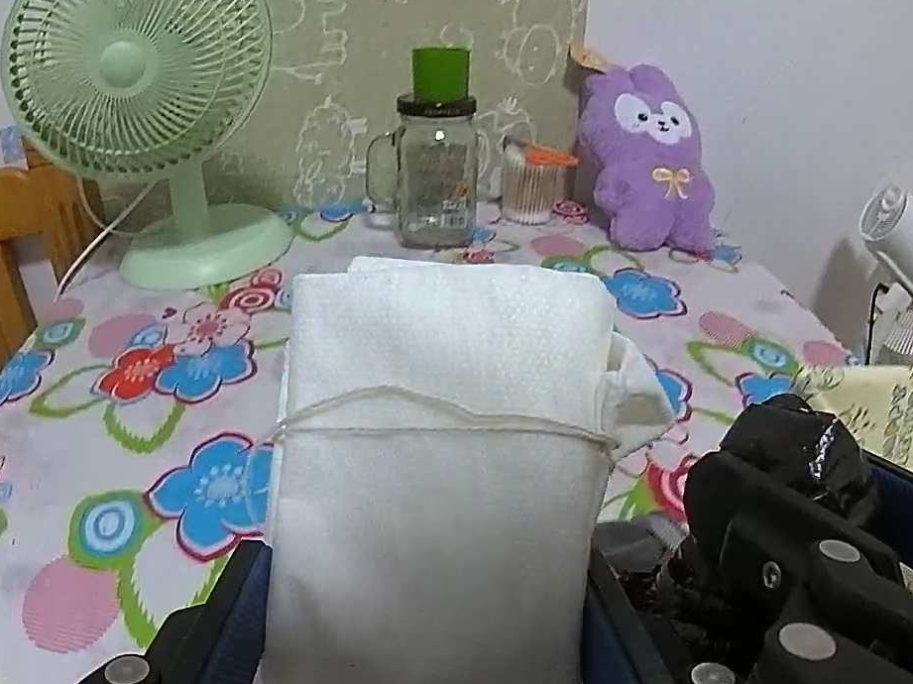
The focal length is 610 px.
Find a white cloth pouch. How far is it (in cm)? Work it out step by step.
Location: (460, 412)
Edge pixels: (273, 472), (600, 504)
Span in the image = sqrt((600 - 273)^2 + (504 - 472)^2) = 329 px
Real span: about 6.3 cm
Distance = focal length * real span / span in the image = 610 * 6.3 / 329 = 11.7 cm
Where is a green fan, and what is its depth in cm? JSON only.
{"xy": [136, 46], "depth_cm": 34.5}
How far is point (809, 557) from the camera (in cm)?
7.3
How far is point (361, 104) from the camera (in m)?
0.610
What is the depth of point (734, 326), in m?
0.459
